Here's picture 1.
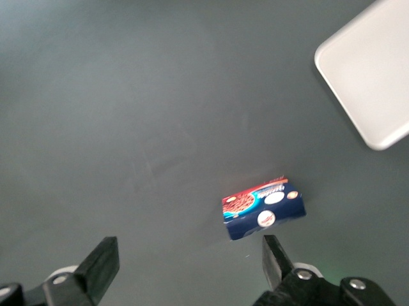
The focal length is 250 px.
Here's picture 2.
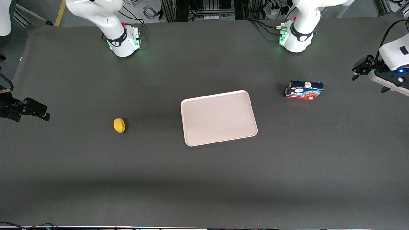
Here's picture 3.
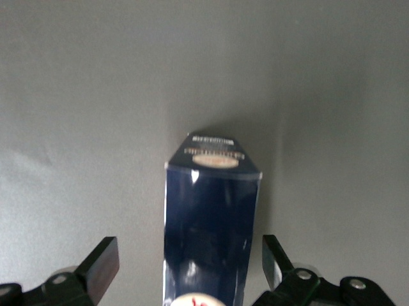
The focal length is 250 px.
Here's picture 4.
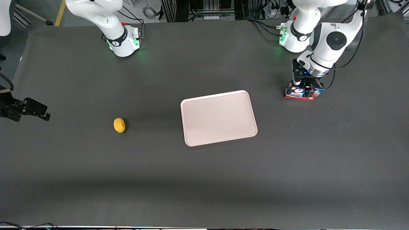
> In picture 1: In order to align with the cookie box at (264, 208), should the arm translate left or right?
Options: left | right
right
